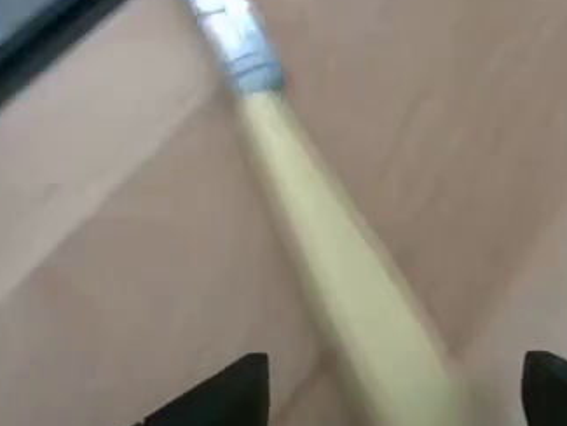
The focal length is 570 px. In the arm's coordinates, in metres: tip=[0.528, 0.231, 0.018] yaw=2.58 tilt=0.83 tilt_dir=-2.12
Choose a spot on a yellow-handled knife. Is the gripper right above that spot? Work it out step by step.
Yellow-handled knife: pixel (409, 388)
Spot straight below the gripper: (390, 390)
Gap right in the image ≈ 0.004 m
Gap up in the image ≈ 0.000 m
Image right, in the arm's axes = (cos(yaw), sin(yaw)) = (cos(2.58), sin(2.58)) = (-0.846, 0.533)
Image up, in the arm's axes = (-sin(yaw), cos(yaw)) = (-0.533, -0.846)
Move = gap right × image right + gap up × image up = 0.004 × (-0.846, 0.533) + 0.000 × (-0.533, -0.846) = (-0.003, 0.002) m
Goal = tip + move = (0.528, 0.231) + (-0.003, 0.002) = (0.525, 0.233) m
Length of the move = √((-0.003)² + 0.002²) = 0.004 m
Lined up (within 0.02 m)? 0.004 < 0.02, so yes
